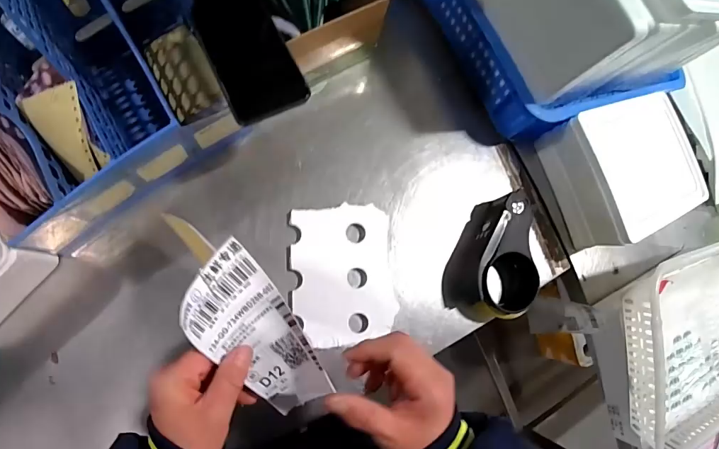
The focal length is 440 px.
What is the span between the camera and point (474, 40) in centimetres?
56.7

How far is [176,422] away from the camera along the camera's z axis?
0.853 feet

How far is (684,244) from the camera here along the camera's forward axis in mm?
631

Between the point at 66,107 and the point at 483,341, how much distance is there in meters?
1.09

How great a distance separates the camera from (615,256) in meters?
0.61

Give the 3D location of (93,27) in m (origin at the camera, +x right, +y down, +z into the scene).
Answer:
(-0.362, -0.298, 0.488)

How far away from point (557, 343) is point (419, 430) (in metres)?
1.12

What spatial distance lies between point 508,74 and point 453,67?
5.37 inches

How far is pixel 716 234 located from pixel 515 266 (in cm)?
54.5

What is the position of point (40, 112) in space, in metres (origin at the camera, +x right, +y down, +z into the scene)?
(-0.354, -0.144, 0.386)

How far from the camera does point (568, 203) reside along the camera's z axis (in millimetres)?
585

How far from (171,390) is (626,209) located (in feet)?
1.77

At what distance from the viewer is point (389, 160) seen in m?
0.58

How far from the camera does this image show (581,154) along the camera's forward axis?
20.33 inches

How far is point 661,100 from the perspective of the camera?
1.746 ft

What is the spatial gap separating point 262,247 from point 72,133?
274 mm

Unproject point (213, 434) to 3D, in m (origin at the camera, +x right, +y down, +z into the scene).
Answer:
(-0.101, 0.145, 0.266)

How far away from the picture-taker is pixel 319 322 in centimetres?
52.7
